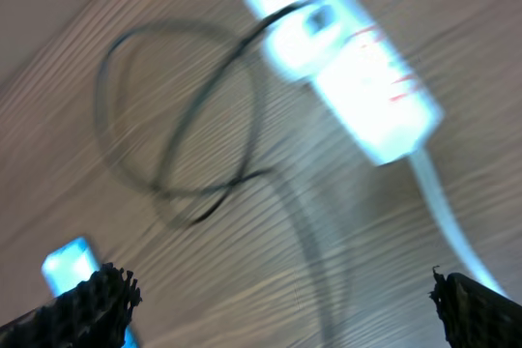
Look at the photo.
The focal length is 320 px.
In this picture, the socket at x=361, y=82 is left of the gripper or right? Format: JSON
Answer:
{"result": "right"}
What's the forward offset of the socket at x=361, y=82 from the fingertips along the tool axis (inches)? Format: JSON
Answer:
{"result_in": 8.4}
